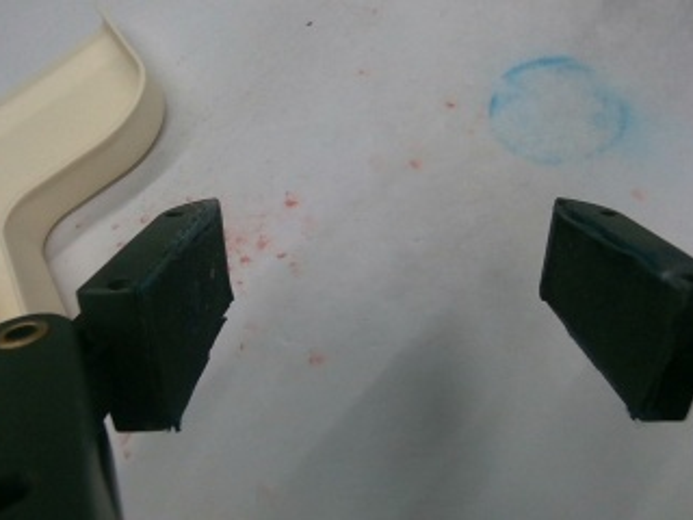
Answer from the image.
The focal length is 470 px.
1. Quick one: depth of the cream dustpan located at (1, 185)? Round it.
Roughly 21 centimetres.
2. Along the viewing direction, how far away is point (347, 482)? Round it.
Roughly 12 centimetres.
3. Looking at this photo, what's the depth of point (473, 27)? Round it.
Roughly 19 centimetres.
